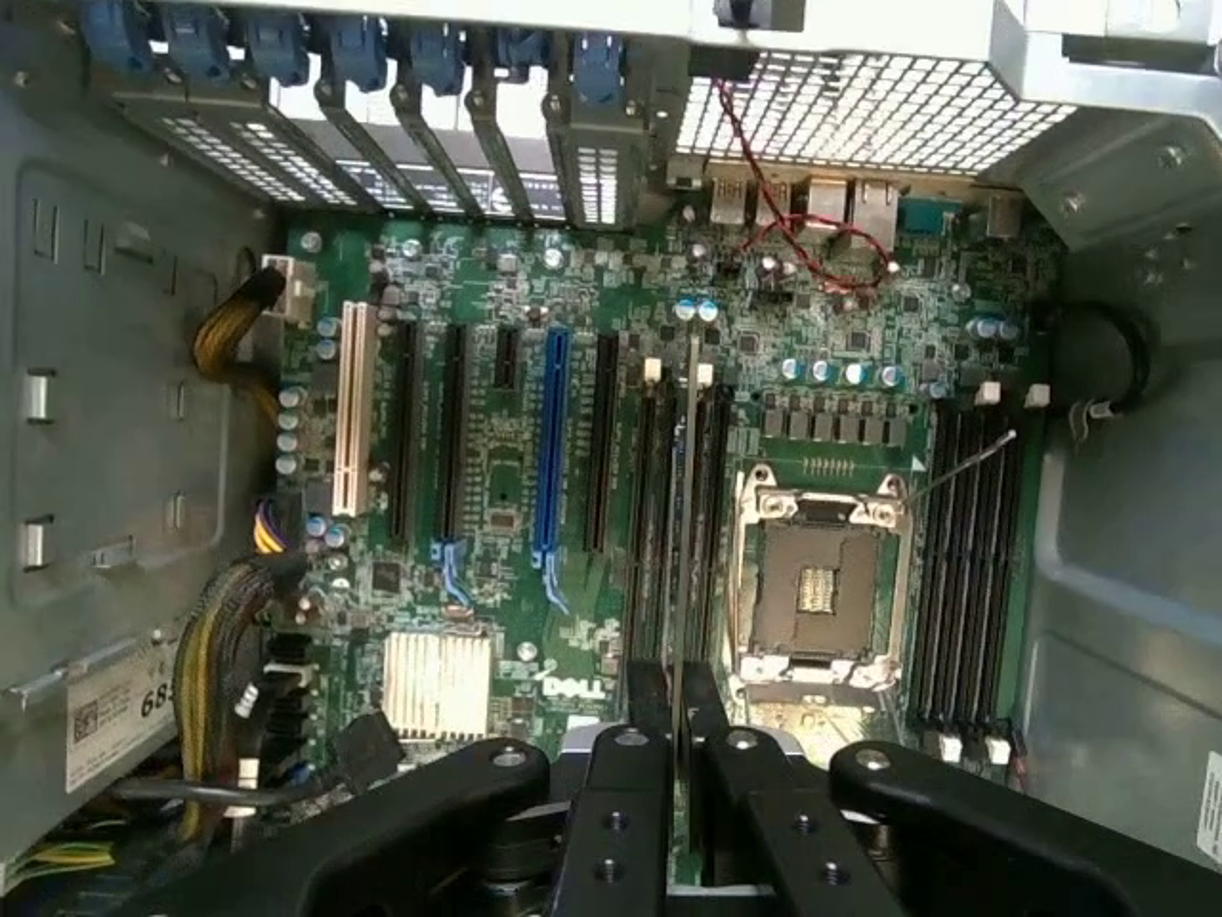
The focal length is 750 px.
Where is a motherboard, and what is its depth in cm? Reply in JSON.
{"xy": [575, 457], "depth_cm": 31.7}
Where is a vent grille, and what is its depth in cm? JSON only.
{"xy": [812, 109], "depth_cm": 22.7}
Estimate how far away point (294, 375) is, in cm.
31.4
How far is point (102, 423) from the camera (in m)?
0.22
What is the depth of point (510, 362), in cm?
30.4
